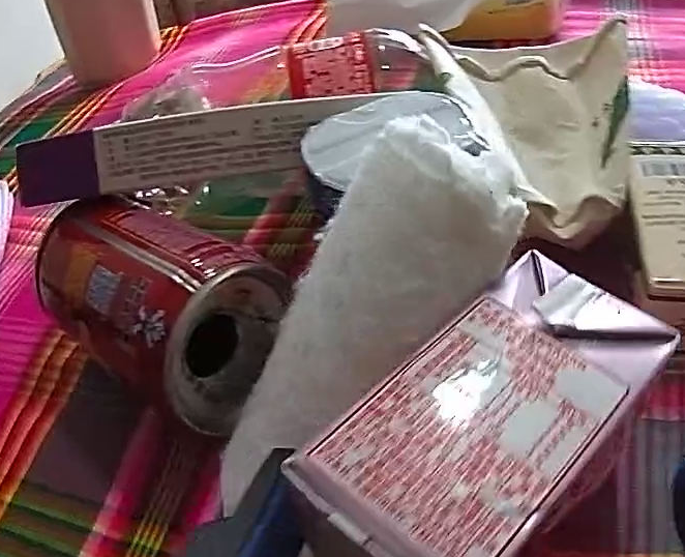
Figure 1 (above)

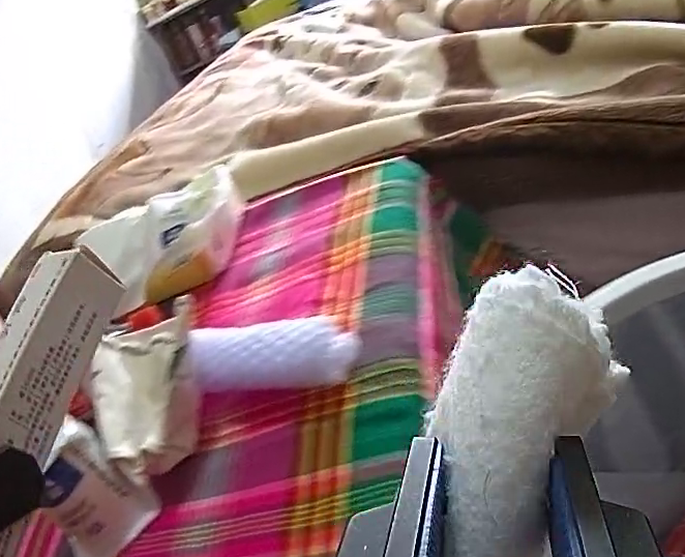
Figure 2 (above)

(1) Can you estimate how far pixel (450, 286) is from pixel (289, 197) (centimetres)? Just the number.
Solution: 19.4
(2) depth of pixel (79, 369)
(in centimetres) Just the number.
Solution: 17.3
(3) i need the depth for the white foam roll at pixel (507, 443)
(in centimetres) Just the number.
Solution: 10.6
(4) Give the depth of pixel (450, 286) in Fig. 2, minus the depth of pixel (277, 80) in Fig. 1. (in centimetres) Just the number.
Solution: 16.8
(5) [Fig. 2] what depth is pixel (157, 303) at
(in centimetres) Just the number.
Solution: 49.0
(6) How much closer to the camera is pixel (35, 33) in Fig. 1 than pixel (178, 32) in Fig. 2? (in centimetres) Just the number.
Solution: 119.3
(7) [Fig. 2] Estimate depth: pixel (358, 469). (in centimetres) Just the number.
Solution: 26.7
